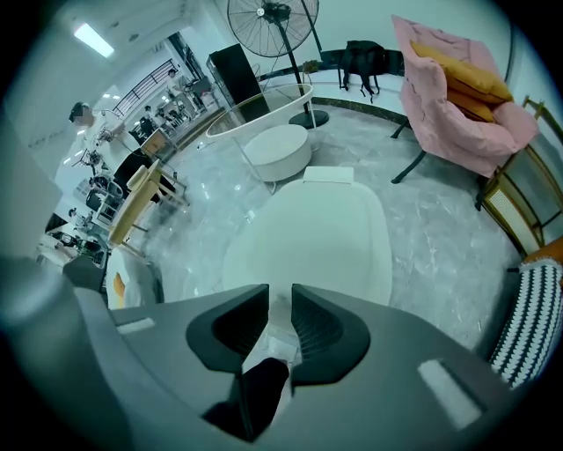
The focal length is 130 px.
<question>The lid at pixel <321, 233> — depth? Use cm. Round it. Say it as you would aloud.</question>
<answer>eighteen centimetres</answer>
<question>The lid at pixel <321, 233> from the point at <360, 242>, distance? Use cm. Round it. Say it as you would aloud.</question>
<answer>five centimetres</answer>
<question>Is it more than 20 centimetres from the camera to the point at <360, 242>?</question>
<answer>no</answer>
<question>Tell me the distance from the viewpoint to the point at <388, 207>. Use cm. Round it. Say it as you would aloud.</question>
<answer>fifty-five centimetres</answer>
<question>Length of the straight line joining the point at <316, 166> and the point at <202, 124>? Use cm. Round it. Say it as you would aloud.</question>
<answer>three hundred thirty-nine centimetres</answer>
<question>Under 100 centimetres from the camera, the point at <316, 166>?</question>
<answer>yes</answer>
<question>Relative to the point at <206, 204>, how far back does the point at <212, 151> sit? Use cm. Round it. Say it as you would aloud.</question>
<answer>fifty-four centimetres</answer>
<question>For this image, determine the depth of the point at <337, 247>. Use cm. Round it. Say it as you would aloud.</question>
<answer>sixteen centimetres</answer>
